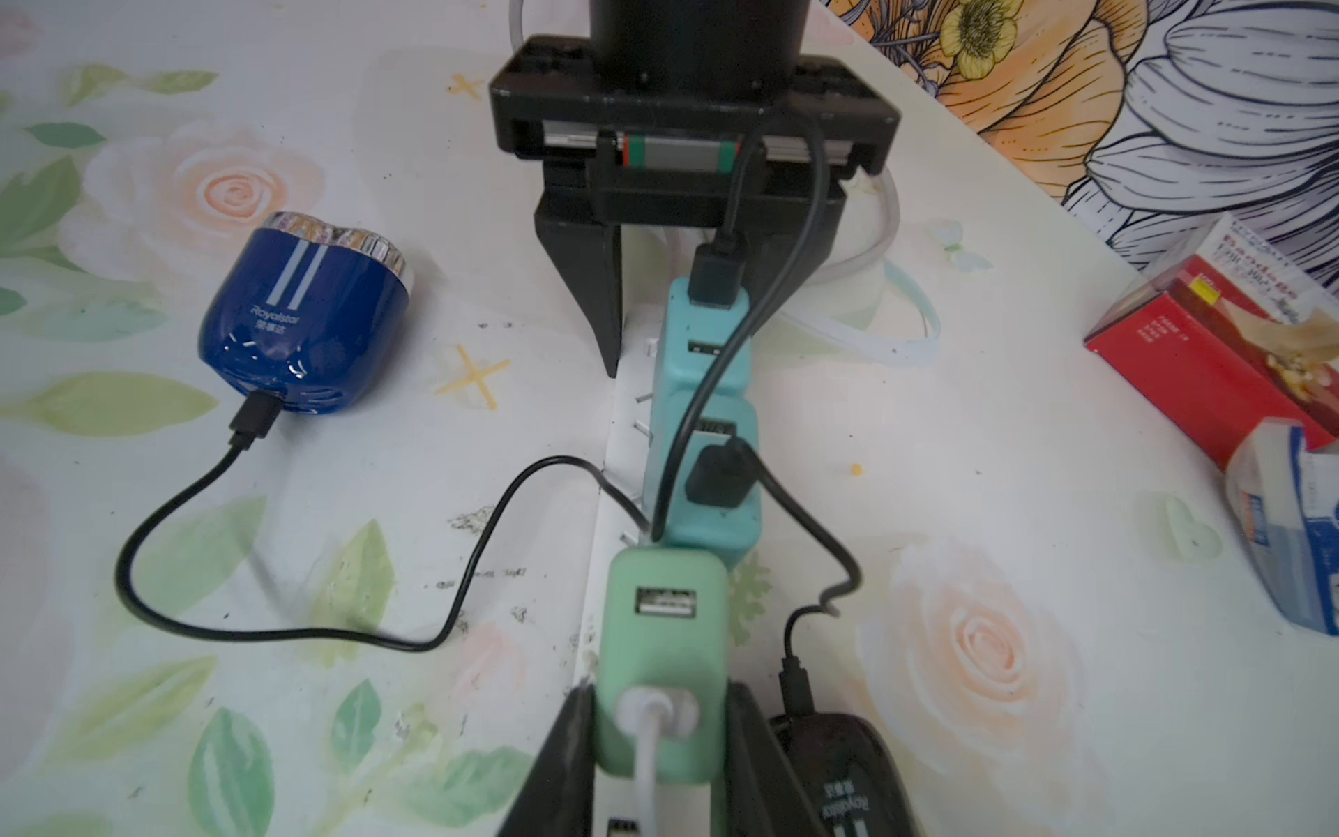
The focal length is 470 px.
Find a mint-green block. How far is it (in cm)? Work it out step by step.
Location: (653, 649)
Endpoints: (598, 662), (727, 667)
Apparent size = √((727 − 598)² + (667 − 662)²) = 129 px
True size ≈ 2.1 cm
Depth = focal length × true size / apparent size = 470 × 2.1 / 129 = 7.7 cm
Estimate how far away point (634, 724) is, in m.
0.072
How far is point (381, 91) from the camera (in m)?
0.250
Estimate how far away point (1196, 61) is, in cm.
30.3
